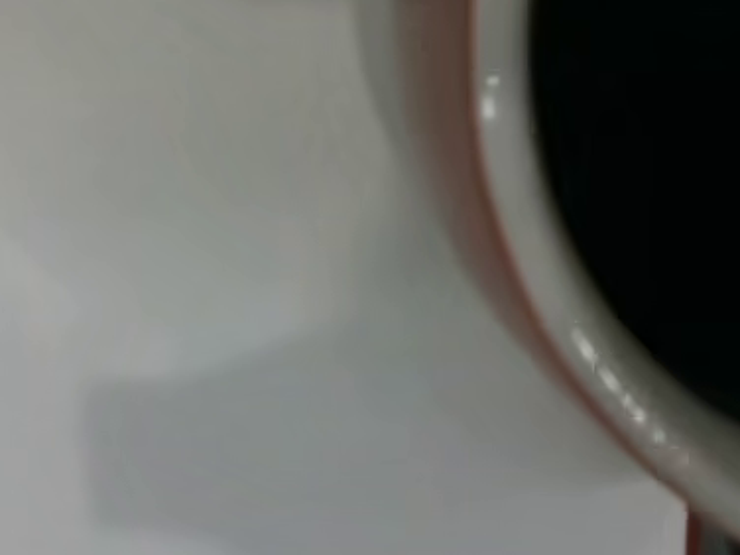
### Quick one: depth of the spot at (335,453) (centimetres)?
18.5 cm.

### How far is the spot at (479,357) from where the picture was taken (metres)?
0.181 m.

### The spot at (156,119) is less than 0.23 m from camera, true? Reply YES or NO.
YES.

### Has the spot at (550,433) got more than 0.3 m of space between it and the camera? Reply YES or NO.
NO.

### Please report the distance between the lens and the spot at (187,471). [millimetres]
187 mm.

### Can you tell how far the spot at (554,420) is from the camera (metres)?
0.182 m.

